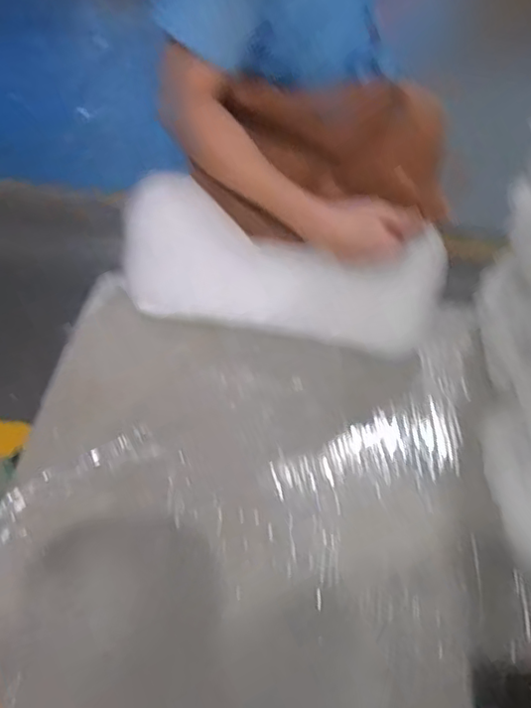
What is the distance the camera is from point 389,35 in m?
0.80

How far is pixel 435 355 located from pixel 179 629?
546 mm

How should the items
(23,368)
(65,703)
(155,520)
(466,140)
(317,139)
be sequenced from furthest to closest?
(23,368)
(466,140)
(317,139)
(155,520)
(65,703)

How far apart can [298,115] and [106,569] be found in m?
0.62

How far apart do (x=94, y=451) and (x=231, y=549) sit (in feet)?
0.70

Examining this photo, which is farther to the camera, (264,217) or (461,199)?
(461,199)

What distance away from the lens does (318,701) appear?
2.049 ft

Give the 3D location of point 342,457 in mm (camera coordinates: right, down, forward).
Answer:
(102, 136, 806)

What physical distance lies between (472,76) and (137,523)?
0.76m

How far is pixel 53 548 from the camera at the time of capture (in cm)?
69.4

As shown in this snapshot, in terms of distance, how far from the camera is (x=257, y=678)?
638mm

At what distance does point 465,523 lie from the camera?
74.3cm

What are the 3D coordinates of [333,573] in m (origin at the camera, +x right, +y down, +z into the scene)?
(0.079, 0.255, 0.714)

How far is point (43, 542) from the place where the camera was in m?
0.69

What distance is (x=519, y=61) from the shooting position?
0.84 m

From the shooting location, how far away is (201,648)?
2.147ft

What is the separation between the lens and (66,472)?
2.457 ft

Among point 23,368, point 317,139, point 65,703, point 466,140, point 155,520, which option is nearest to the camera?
point 65,703

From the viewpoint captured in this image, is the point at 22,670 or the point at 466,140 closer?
the point at 22,670

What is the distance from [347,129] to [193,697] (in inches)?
28.28

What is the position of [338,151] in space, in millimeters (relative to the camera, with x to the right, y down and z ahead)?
(103, -284, 844)

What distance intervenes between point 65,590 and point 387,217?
0.61 meters

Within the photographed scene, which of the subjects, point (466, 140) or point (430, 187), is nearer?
point (430, 187)
